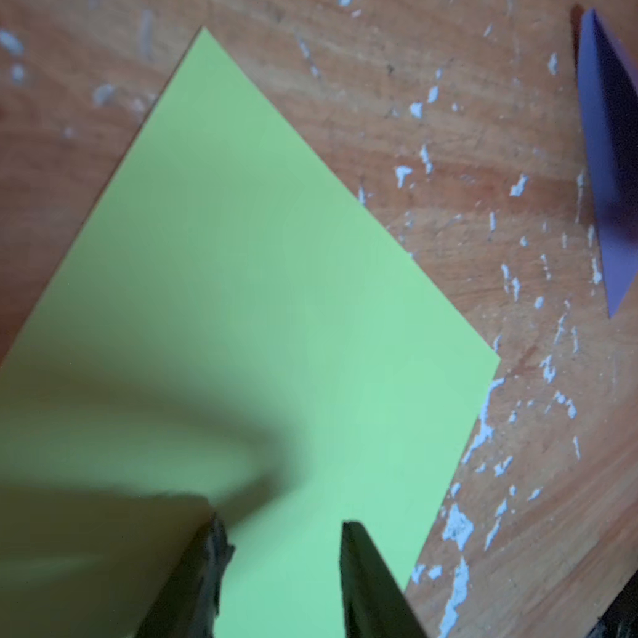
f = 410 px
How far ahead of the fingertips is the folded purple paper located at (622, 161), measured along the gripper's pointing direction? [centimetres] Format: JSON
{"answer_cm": 14.3}

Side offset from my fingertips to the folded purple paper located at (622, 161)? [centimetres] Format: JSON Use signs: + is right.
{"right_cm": 16.7}

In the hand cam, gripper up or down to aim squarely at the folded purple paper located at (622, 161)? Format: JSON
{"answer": "up"}

